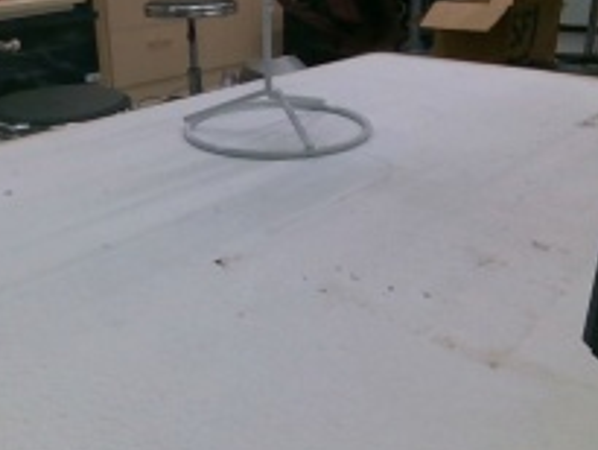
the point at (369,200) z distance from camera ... 35.5 cm
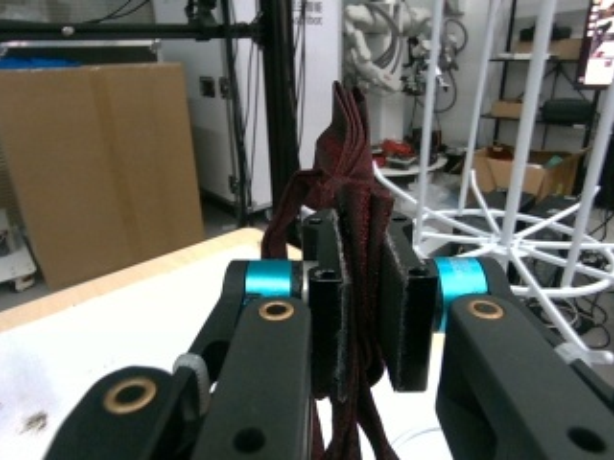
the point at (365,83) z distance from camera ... 293.7 cm
